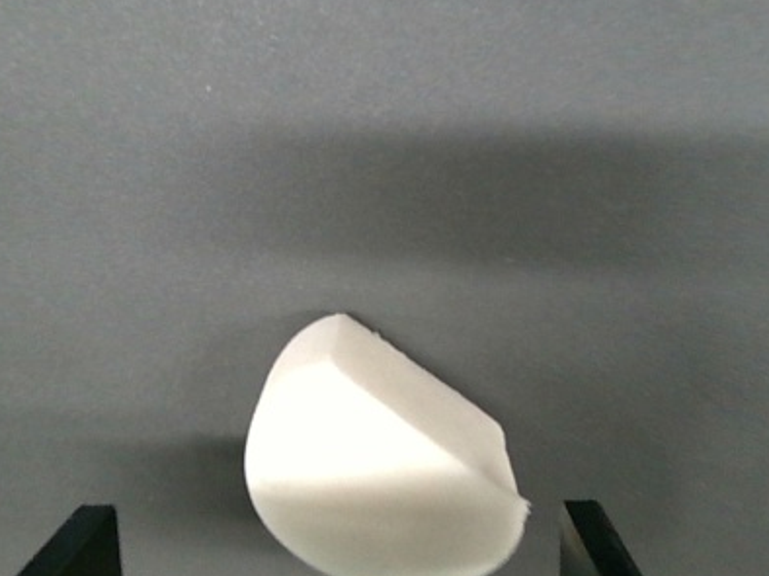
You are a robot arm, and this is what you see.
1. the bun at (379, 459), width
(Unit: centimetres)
6.3
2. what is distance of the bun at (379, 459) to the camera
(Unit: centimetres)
15.6
